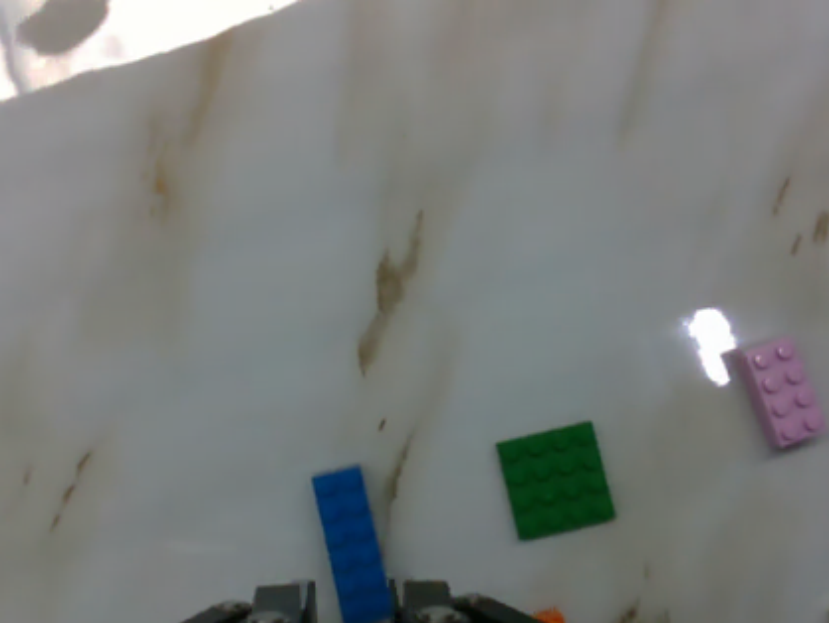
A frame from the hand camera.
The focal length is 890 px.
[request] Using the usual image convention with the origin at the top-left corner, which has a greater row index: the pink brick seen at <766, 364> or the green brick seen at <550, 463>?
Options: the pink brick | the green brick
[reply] the green brick
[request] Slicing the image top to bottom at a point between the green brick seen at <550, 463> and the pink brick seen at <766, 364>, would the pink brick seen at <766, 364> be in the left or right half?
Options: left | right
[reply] right
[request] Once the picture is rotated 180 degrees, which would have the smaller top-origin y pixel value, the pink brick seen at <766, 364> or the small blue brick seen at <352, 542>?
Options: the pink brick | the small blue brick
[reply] the small blue brick
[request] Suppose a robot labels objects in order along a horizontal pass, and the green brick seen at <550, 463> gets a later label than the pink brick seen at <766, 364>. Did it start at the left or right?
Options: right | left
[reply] right
